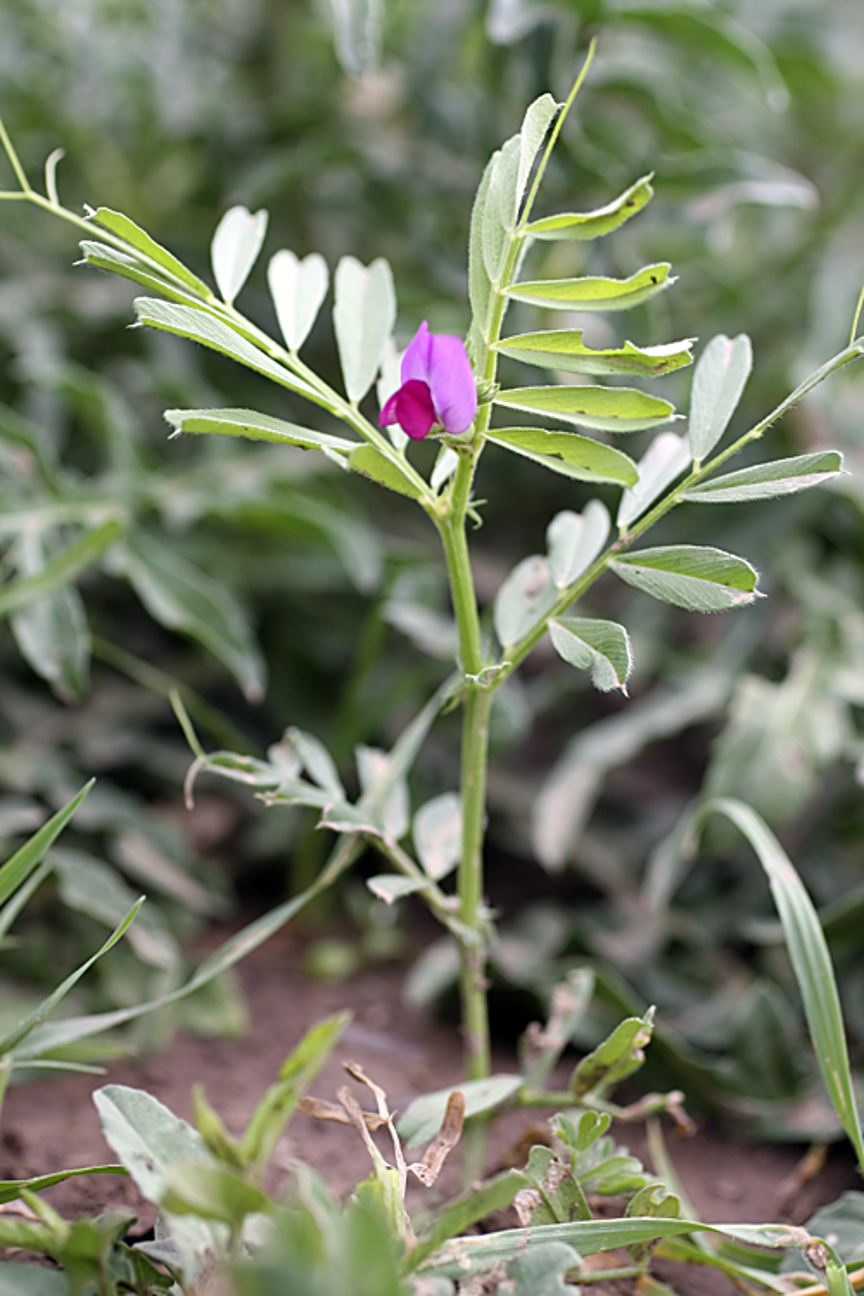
[request] In the real world, how wide is the green leaflet near x=595, y=360? Report lengths in centimeters.
[reply] 0.6 centimeters
[request] What is the longest dimension of the green leaflet near x=595, y=360?
(a) 2.4 centimeters (b) 10.4 centimeters (c) 5.0 centimeters (d) 1.2 centimeters
[reply] (a)
[request] Estimate the distance between the camera and the pink-purple pea flower near x=432, y=387.
(a) 18.1 centimeters (b) 38.3 centimeters (c) 8.6 centimeters
[reply] (a)
